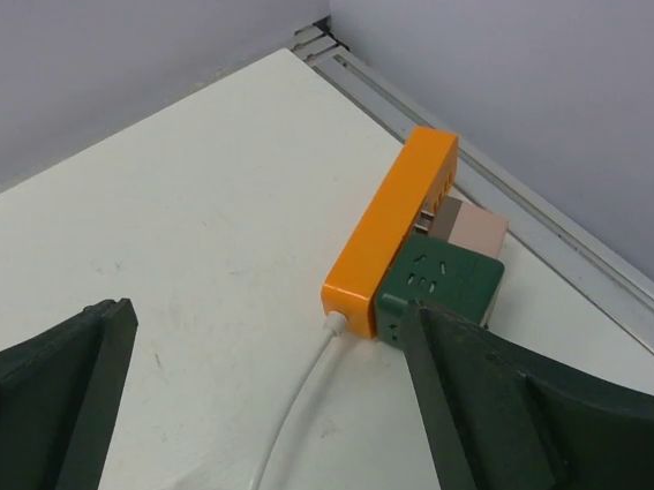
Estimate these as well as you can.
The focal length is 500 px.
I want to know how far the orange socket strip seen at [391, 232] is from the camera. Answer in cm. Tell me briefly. That's 31.9 centimetres.
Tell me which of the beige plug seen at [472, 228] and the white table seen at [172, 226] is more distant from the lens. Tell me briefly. I'd go with the white table.
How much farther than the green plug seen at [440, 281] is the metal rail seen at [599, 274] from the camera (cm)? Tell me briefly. The gap is 5.9 centimetres.
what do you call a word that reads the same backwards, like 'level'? It's called a palindrome.
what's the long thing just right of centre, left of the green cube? It's an orange power strip.
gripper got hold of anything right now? No, the jaws are open and not holding anything.
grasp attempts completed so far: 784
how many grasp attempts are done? 784 grasp attempts
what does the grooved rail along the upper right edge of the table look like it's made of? It looks like metal, probably aluminium.
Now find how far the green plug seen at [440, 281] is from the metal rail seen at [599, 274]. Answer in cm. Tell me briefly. approx 13.0 centimetres
